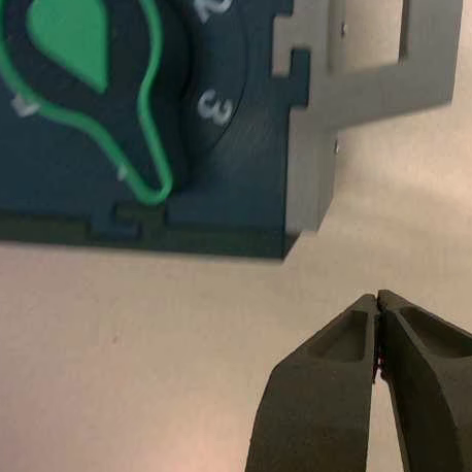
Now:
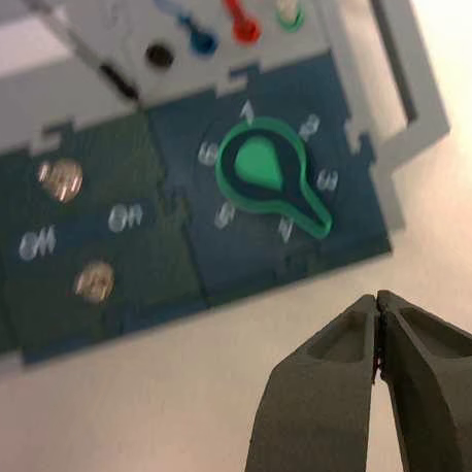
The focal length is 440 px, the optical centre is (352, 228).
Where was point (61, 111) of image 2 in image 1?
out of view
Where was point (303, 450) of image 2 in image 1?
on the gripper
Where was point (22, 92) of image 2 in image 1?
out of view
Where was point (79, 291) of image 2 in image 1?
out of view
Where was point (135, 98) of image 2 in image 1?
out of view
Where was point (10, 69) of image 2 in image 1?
out of view
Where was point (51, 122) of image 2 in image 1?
out of view
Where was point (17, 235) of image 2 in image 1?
out of view
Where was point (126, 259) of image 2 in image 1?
out of view
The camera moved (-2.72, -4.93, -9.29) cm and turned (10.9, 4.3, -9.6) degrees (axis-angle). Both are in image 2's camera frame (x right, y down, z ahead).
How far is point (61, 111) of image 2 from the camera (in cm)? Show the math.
Same point in image 1: out of view, so can't triangulate
Depth ≈ 21.9 cm
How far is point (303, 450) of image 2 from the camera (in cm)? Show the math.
Same point in image 1: it moves with the camera, so can't triangulate
Depth ≈ 6.9 cm
